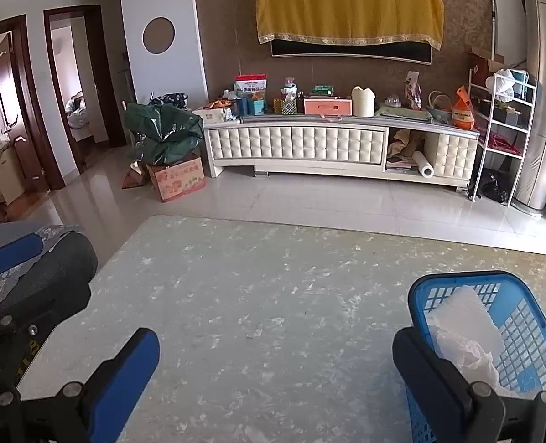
1. Roughly how much farther back than pixel (170,363) is pixel (189,309)? Report lengths in cm. Reply in plain English.
Pixel (189,309) is farther from the camera than pixel (170,363) by 6.8 centimeters.
2. Depth reading at pixel (94,365)? Report lengths in cm. Reply in plain English.
In camera coordinates, pixel (94,365) has a depth of 24.9 centimeters.
3. Check if pixel (437,142) is closer to camera than pixel (214,40). Return a boolean.
True
4. Give the 3D distance separating pixel (214,40) and pixel (170,363). Report lengths in cm. Reply in plain English.
From pixel (214,40) to pixel (170,363) it is 193.3 centimeters.
5. Can you measure pixel (189,309) to pixel (418,126)? Report lengths in cm. Reply in plain English.
From pixel (189,309) to pixel (418,126) it is 145.6 centimeters.
